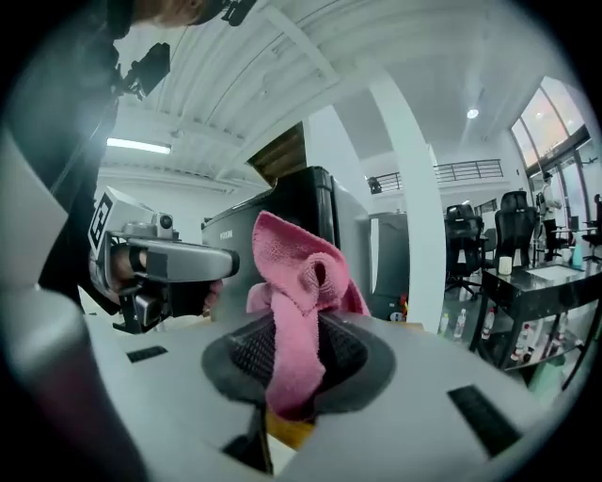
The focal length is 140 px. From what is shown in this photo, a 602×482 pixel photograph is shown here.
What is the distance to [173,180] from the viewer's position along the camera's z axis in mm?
2191

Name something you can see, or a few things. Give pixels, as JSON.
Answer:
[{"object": "pink cloth", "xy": [292, 267]}]

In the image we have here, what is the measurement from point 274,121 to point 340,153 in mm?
1206

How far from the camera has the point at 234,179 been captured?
2.872 metres

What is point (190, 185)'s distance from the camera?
2.616 m

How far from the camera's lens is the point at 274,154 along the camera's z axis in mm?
2276

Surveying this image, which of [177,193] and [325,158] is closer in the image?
[325,158]

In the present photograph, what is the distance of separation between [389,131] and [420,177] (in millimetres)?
400

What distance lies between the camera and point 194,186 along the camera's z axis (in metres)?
2.713

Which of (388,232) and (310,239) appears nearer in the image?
(310,239)

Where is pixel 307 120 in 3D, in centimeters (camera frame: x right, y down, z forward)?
(8.6, -146.2, 146.8)

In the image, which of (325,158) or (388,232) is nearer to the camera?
(388,232)

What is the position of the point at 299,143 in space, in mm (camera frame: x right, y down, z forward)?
(-10, -1499, 1998)

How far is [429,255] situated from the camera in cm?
67.5

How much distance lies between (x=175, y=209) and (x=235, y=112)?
231.9cm

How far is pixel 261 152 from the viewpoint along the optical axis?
229.2 centimetres

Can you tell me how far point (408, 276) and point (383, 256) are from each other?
297 mm

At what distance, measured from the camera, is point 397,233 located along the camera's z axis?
115.1cm
